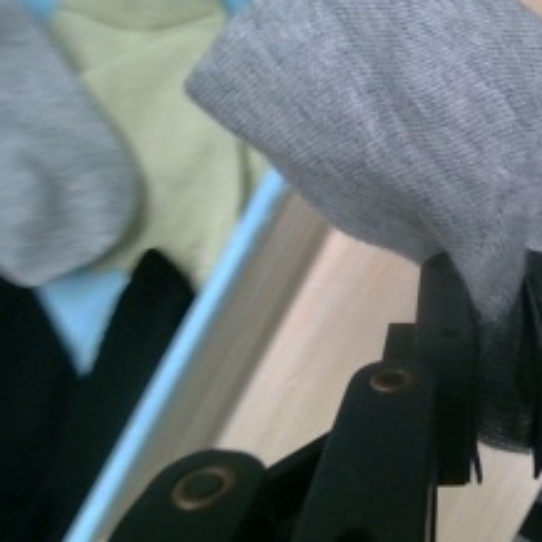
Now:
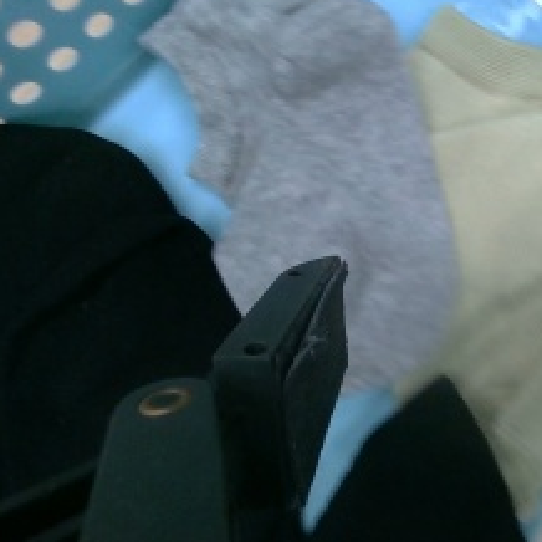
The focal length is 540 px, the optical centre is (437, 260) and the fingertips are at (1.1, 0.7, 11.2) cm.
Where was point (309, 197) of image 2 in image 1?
out of view
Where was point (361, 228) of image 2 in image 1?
[38, 153]
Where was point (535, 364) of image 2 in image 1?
[210, 221]
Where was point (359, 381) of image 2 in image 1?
[72, 263]
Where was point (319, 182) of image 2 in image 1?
out of view
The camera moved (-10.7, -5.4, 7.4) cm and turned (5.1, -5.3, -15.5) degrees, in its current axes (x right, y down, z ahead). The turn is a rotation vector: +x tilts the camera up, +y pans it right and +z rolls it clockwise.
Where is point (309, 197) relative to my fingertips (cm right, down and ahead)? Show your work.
Same point in image 1: out of view, so can't triangulate
Estimated depth ≈ 17.0 cm
Right of the camera = (x − centre x) × depth / focal length = (309 − 437) × 17.0 / 540 = -4.0 cm
Down from the camera = (y − centre y) × depth / focal length = (197 − 260) × 17.0 / 540 = -2.0 cm
Offset = (right, down, depth) − fingertips = (-4.0, -2.0, 17.0) − (1.1, 0.7, 11.2) = (-5.1, -2.7, 5.8) cm
Between the fingers? no
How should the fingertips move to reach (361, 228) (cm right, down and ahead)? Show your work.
Same point in image 1: (38, 153)
Lens distortion: small
Corrected for the turn = (38, 153) rotated by (-5.1, 5.3, 15.5) degrees = (150, 118)
Parallax in x = 150 − 361 = -211 px
Pixels from centre = 150 − 437 = -287 px
Depth = (focal length × move right − pixels from centre × move ahead) / parallax = (540 × (-10.7) − (-287) × 7.4) / (-211) = (-5778 − (-2123.8)) / (-211) = -3654.2 / (-211) = 17.3 cm
Right of the camera = (x − centre x) × depth / focal length = (361 − 437) × 17.3 / 540 = -2.4 cm
Down from the camera = (y − centre y) × depth / focal length = (228 − 260) × 17.3 / 540 = -1.0 cm
Offset = (right, down, depth) − fingertips = (-2.4, -1.0, 17.3) − (1.1, 0.7, 11.2) = (-3.5, -1.7, 6.1) cm
Between the fingers? no
